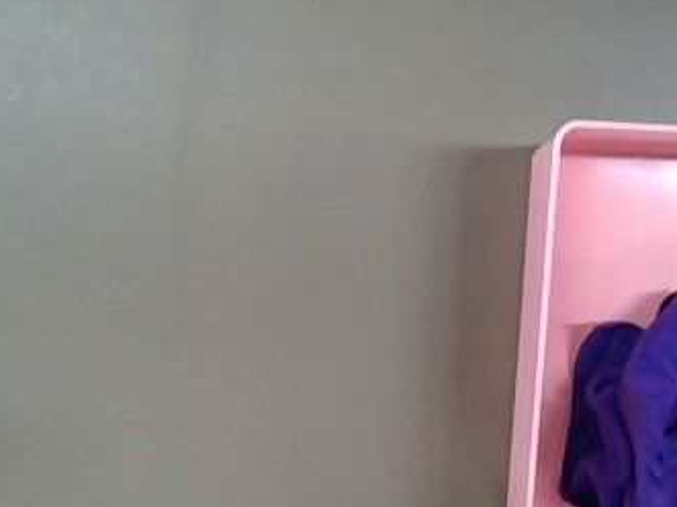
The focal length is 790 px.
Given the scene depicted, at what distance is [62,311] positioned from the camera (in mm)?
593

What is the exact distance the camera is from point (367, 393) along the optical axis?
593 millimetres

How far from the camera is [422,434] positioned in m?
0.59

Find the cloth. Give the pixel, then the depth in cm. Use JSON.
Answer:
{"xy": [647, 430], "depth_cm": 52.2}

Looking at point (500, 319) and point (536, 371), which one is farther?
point (500, 319)

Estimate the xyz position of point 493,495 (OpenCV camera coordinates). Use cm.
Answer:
(12.1, 18.9, 59.8)

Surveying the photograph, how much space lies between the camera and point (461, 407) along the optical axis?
59.3 centimetres

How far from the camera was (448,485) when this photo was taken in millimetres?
598

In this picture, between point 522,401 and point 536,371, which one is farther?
point 522,401

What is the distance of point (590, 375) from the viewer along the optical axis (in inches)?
22.63

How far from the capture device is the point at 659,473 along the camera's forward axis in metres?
0.52

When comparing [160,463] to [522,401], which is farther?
[160,463]

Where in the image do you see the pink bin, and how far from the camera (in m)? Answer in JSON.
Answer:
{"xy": [526, 371], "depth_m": 0.546}

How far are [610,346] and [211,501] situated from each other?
32.5 cm

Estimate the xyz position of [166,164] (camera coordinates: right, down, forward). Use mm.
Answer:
(-124, -63, 583)

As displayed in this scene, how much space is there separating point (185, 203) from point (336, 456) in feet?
0.73

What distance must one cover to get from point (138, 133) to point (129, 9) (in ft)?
0.28

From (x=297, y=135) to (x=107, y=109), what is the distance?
5.39 inches

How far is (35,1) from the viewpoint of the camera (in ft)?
1.89
